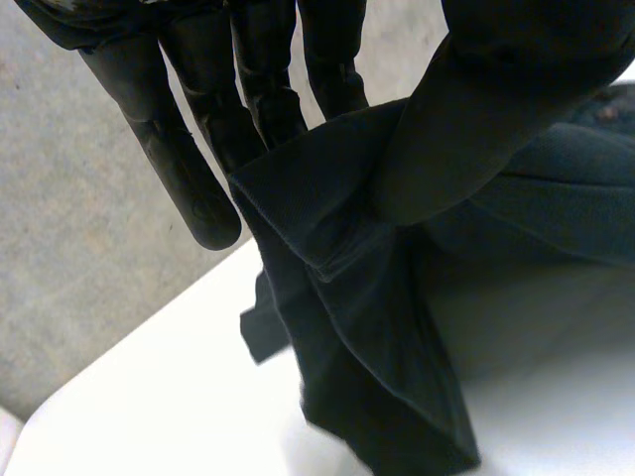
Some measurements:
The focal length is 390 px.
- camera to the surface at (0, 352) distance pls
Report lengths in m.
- Looks like 0.575 m.
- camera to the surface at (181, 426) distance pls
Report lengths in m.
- Looks like 0.365 m.
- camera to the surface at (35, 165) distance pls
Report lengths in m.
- Looks like 0.549 m.
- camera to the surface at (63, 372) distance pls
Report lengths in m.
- Looks like 0.614 m.
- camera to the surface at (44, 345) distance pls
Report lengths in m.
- Looks like 0.597 m.
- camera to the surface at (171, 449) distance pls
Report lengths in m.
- Looks like 0.345 m.
